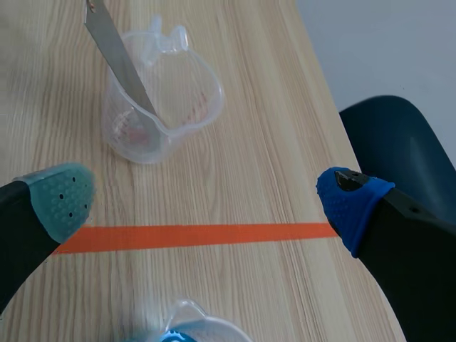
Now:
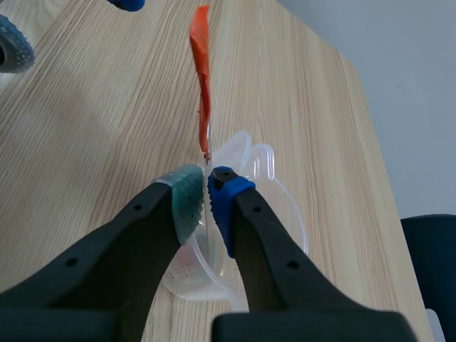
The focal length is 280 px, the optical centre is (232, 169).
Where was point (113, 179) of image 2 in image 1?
[54, 82]
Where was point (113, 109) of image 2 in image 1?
[36, 23]
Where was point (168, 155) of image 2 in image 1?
[102, 60]
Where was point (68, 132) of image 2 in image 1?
out of view
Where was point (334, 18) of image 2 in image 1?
out of view
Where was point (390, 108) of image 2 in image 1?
[325, 14]
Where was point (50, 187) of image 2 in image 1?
out of view
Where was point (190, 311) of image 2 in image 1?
[149, 175]
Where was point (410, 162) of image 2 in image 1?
[351, 63]
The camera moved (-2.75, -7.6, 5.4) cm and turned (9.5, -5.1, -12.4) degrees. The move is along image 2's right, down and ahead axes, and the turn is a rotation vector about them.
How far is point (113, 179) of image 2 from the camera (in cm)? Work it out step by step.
Match in image 1: (54, 82)
Lens distortion: small
With the camera's turn undone = (54, 82) rotated by (-9.5, 5.1, 12.4) degrees = (110, 103)
Shift in y = 103 − 179 = -76 px
Pixels from centre = 103 − 169 = -66 px
Depth = (focal length × move down − pixels from centre × move ahead) ÷ shift = (280 × (-7.6) − (-66) × 5.4) ÷ (-76) = (-2128 − (-356.4)) ÷ (-76) = -1771.6 ÷ (-76) = 23.3 cm
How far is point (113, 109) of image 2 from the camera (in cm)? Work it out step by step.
Match in image 1: (36, 23)
Lens distortion: small
With the camera's turn undone = (36, 23) rotated by (-9.5, 5.1, 12.4) degrees = (110, 52)
Shift in y = 52 − 109 = -57 px
Pixels from centre = 52 − 169 = -117 px
Depth = (focal length × move down − pixels from centre × move ahead) ÷ shift = (280 × (-7.6) − (-117) × 5.4) ÷ (-57) = (-2128 − (-631.8)) ÷ (-57) = -1496.2 ÷ (-57) = 26.2 cm
